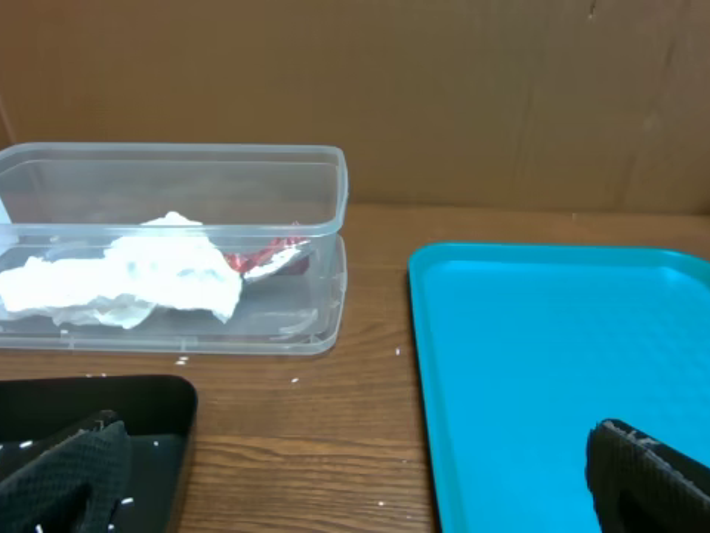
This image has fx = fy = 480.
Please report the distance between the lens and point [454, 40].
It's about 51.8 centimeters away.

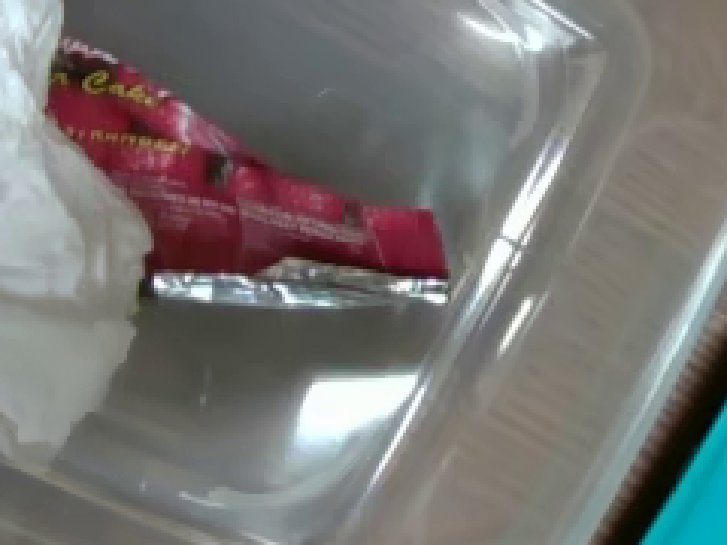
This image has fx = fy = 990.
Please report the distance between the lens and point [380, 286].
It's about 21.9 centimeters away.

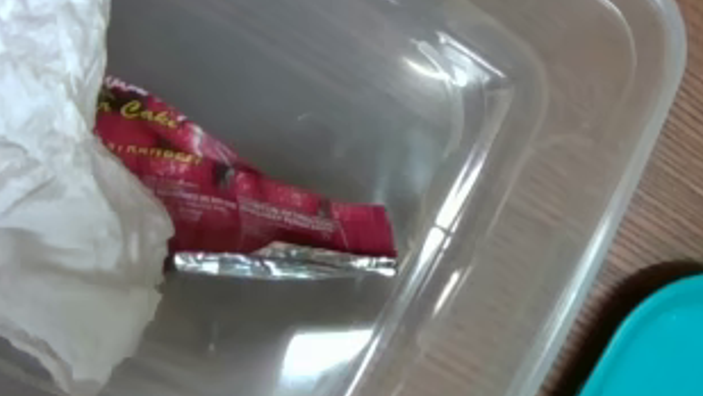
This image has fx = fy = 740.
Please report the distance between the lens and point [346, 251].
It's about 21.8 centimeters away.

